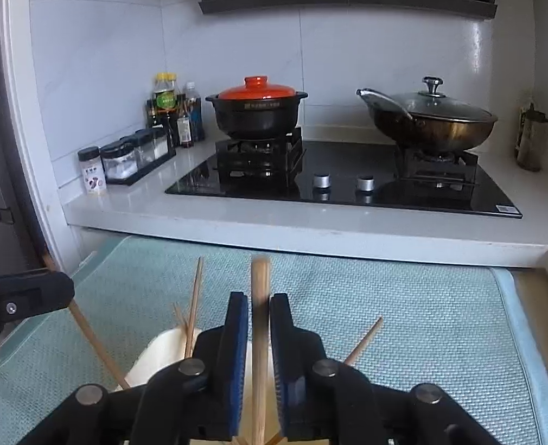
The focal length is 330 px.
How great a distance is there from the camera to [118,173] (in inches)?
29.97

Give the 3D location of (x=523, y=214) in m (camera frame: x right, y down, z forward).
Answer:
(0.517, -0.013, 0.548)

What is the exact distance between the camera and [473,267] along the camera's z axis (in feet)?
1.644

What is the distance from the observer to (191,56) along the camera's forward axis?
102.3 cm

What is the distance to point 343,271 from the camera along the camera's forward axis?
0.526 m

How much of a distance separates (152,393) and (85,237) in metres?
0.789

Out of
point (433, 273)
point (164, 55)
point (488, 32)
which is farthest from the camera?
point (164, 55)

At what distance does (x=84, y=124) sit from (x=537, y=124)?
4.137 ft

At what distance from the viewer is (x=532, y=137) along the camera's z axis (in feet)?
2.453

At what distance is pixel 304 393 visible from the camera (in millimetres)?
76

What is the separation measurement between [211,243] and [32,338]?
1.209 feet

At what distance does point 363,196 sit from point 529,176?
1.807 feet

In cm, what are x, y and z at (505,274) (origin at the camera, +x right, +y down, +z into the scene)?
(40.3, 9.2, 47.3)

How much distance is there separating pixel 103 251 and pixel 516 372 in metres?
0.738

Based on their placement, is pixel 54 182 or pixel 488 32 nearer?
pixel 54 182

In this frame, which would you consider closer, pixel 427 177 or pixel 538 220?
pixel 538 220

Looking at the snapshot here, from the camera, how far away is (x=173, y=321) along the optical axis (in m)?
0.450

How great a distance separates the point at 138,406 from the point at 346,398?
49mm

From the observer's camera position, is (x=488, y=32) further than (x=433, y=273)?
Yes

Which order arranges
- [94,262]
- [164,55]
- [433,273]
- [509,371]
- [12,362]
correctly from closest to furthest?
[509,371]
[12,362]
[433,273]
[94,262]
[164,55]

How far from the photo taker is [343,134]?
1.039 m

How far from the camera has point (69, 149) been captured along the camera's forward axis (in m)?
0.689

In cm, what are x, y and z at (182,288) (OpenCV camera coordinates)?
(-14.6, 10.7, 51.2)
